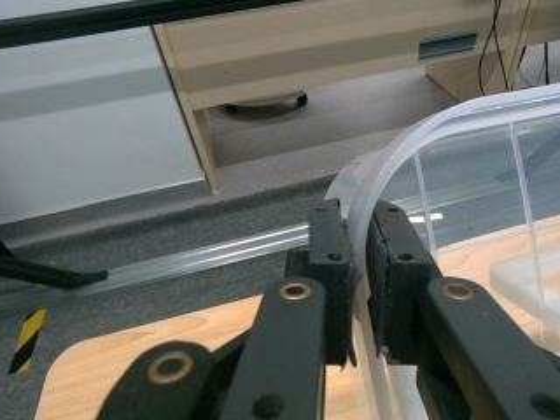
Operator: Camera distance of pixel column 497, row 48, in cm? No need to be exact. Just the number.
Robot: 129
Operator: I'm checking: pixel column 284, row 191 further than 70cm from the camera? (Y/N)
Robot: Y
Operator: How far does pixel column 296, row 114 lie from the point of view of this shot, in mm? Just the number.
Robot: 1768
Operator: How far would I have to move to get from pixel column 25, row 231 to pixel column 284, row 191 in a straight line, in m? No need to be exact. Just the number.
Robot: 0.90
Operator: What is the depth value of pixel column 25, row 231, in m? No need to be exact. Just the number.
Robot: 1.39
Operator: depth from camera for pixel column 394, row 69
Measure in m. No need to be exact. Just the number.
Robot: 1.27
